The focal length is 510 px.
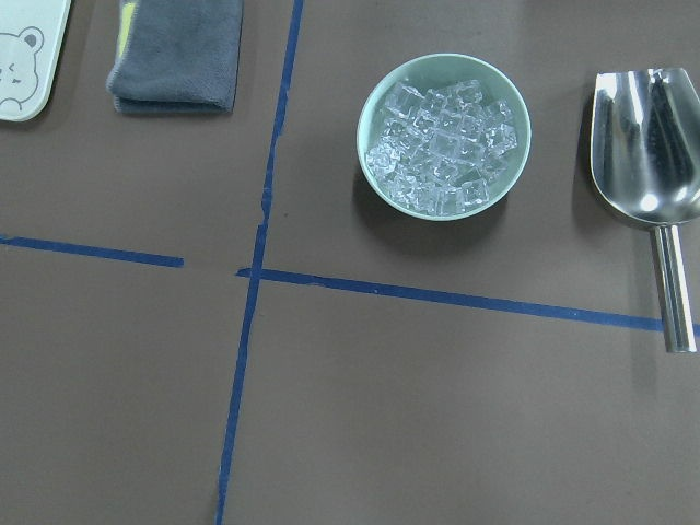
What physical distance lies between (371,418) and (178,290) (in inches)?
8.45

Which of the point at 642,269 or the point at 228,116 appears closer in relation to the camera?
the point at 642,269

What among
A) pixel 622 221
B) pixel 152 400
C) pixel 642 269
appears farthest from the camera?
pixel 152 400

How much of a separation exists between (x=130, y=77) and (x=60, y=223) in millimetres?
161

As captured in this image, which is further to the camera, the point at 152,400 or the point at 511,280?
the point at 152,400

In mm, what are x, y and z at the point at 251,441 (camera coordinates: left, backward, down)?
(91, -456, 163)

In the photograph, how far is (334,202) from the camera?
465 millimetres

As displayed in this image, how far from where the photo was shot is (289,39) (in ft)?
1.591

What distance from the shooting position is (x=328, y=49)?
18.84 inches

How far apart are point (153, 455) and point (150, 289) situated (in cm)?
15.4

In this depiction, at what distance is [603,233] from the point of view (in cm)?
42.9

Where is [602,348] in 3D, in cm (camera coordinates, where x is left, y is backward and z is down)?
(-20.9, -42.1, 7.3)

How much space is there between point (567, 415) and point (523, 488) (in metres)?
0.071

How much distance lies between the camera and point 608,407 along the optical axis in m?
0.417

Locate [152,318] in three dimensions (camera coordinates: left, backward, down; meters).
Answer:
(0.189, -0.480, 0.055)

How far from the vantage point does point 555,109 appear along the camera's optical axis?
44.3 cm

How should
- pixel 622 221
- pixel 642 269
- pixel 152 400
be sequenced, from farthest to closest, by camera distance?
pixel 152 400 → pixel 642 269 → pixel 622 221

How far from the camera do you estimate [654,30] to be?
17.23 inches

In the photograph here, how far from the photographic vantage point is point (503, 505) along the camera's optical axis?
42.1 centimetres

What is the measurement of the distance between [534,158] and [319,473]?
334mm

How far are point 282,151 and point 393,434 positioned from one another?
27.6 centimetres

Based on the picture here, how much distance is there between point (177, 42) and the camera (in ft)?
1.593
